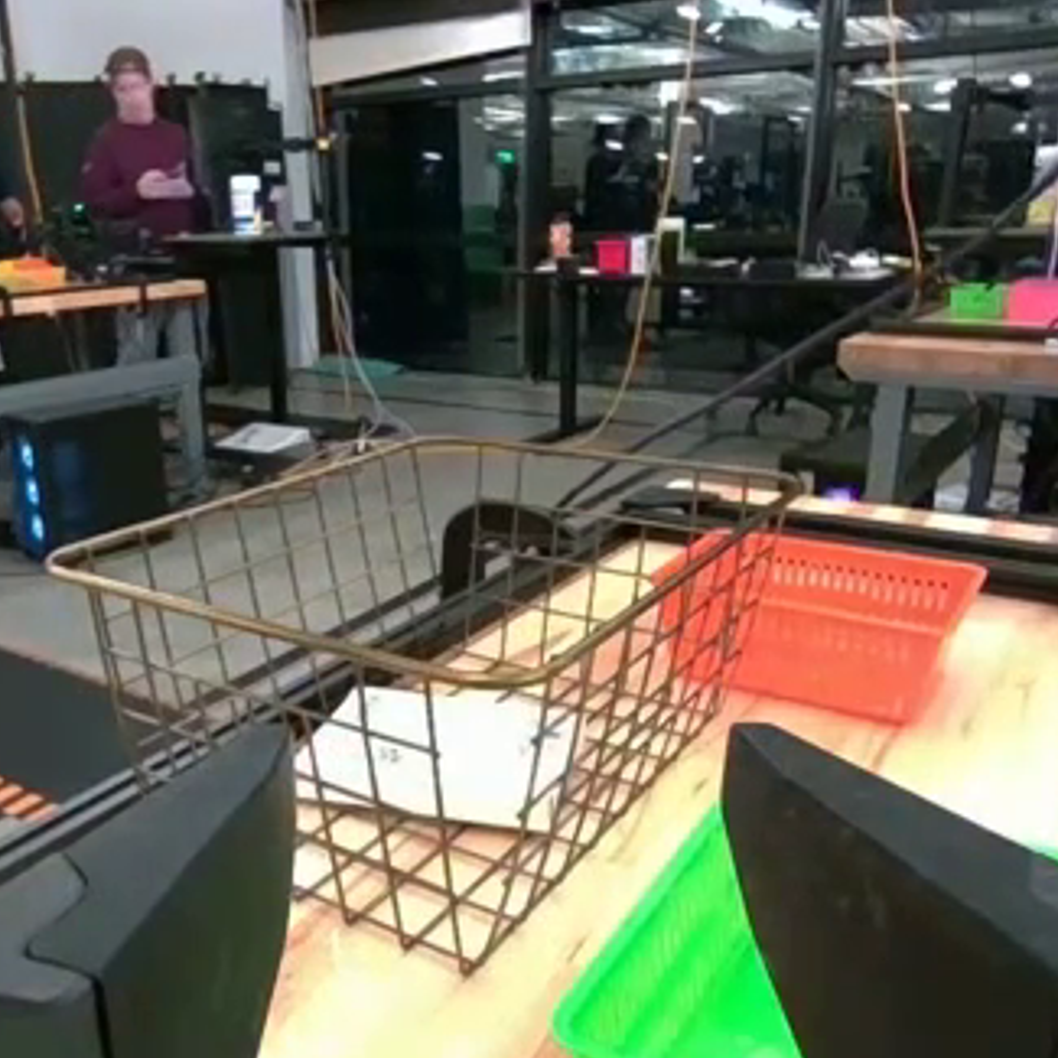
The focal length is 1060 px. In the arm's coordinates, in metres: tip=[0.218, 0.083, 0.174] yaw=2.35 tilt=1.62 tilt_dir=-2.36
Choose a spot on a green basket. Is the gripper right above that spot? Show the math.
Green basket: at (682, 948)
Where the gripper would land: below the image
Offset right in the image ≈ 0.067 m
Offset up in the image ≈ 0.173 m
Image right, in the arm's axes = (cos(yaw), sin(yaw)) = (cos(2.35), sin(2.35)) = (-0.703, 0.711)
Image up, in the arm's axes = (-sin(yaw), cos(yaw)) = (-0.711, -0.703)
Move = offset right · image right + offset up · image up = 0.067 · (-0.703, 0.711) + 0.173 · (-0.711, -0.703) = (-0.170, -0.074) m
Goal = tip + move = (0.218, 0.083) + (-0.170, -0.074) = (0.048, 0.009) m
Length of the move = √((-0.170)² + (-0.074)²) = 0.185 m
Lined up (within 0.02 m)? 0.185 ≥ 0.02, so no
